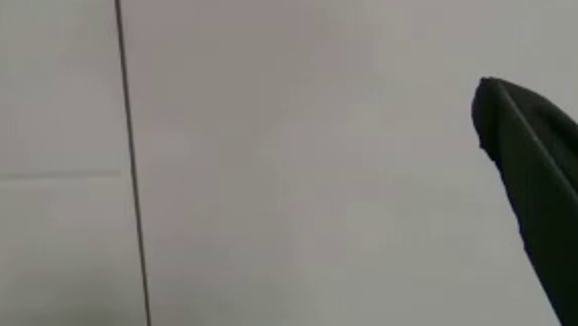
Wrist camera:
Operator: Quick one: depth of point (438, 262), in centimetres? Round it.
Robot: 52
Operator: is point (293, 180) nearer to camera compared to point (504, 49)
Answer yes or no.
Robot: No
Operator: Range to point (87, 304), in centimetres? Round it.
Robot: 50
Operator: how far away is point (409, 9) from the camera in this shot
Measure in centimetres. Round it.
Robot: 33
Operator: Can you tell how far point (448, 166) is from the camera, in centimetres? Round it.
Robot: 43
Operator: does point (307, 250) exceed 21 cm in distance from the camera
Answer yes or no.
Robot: Yes
